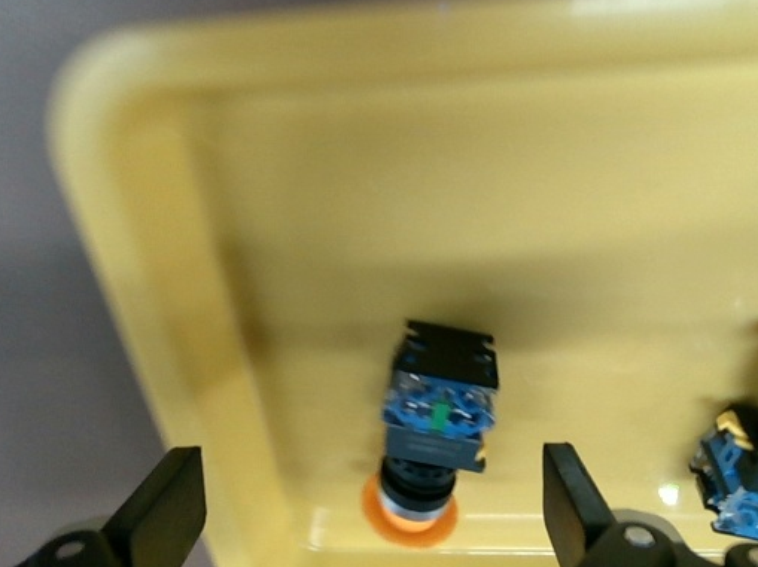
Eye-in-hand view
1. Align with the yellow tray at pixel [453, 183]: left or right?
right
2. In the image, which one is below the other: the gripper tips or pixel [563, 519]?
pixel [563, 519]
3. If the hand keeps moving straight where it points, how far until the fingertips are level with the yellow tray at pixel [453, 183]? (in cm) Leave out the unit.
3.0
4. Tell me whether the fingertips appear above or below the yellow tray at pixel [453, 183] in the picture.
below
